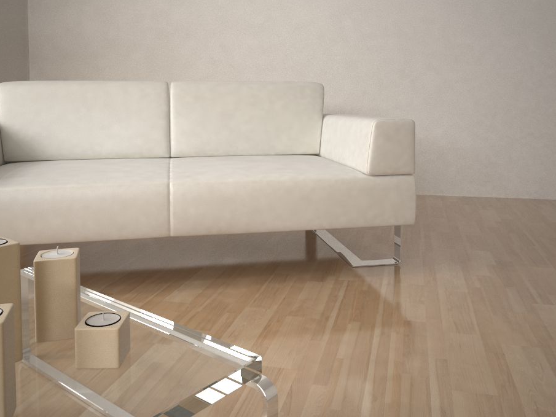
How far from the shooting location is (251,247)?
2421mm

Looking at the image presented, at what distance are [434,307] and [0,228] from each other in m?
1.38

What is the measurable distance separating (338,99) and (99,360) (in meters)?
3.11

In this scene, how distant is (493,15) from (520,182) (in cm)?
111

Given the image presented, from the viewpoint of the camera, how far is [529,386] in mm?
1289

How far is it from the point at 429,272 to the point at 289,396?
994mm

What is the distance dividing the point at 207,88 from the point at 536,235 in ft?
5.58

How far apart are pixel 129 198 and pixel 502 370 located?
1.18 meters

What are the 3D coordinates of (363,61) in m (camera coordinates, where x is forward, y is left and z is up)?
(3.62, -0.59, 1.01)

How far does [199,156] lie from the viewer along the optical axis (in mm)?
2406

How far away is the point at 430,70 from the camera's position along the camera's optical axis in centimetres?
353

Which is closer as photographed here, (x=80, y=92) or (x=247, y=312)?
(x=247, y=312)

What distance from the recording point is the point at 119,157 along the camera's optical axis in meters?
2.34

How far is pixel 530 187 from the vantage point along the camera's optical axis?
3.53 metres

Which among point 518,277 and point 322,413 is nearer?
point 322,413

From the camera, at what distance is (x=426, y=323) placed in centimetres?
163

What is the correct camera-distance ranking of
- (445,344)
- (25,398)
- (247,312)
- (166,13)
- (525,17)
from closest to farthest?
(25,398), (445,344), (247,312), (525,17), (166,13)

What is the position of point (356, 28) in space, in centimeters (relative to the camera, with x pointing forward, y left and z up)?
(359, -54, 124)

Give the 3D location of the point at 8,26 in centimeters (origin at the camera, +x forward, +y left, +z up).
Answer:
(399, 208, 140)

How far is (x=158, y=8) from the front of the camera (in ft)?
12.8

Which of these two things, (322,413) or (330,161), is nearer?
(322,413)

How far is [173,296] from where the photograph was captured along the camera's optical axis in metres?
1.85

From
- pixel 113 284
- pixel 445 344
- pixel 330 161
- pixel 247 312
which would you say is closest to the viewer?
pixel 445 344
